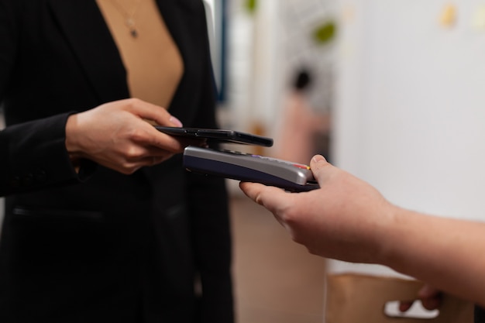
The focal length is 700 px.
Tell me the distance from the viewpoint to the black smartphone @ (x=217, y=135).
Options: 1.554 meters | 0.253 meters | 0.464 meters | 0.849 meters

0.849 meters

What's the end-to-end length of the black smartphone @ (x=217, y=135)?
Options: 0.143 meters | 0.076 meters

0.143 meters

